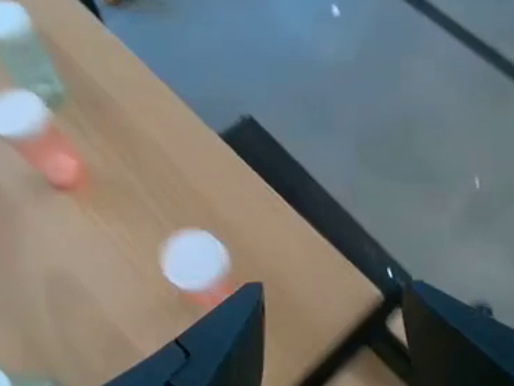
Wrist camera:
To land the fingertips on the pink bottle seen at (18,119), translate the gripper 5.6 inches to the left, 1.1 inches up and 4.7 inches forward.
The axial distance from the jaws to the white cap seen at (195,261) is 3.0 inches.
Laterally, the white cap seen at (195,261) lies away from the gripper tips by 2.1 inches to the left.
